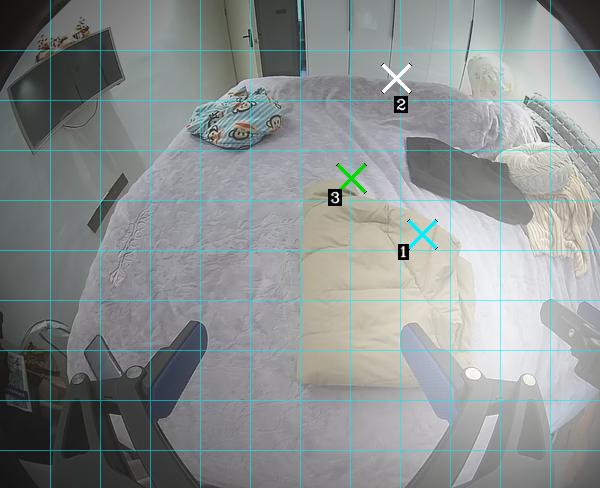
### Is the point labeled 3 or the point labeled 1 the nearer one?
point labeled 1

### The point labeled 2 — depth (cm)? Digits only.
151.8

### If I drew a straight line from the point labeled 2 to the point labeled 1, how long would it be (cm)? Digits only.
204.5

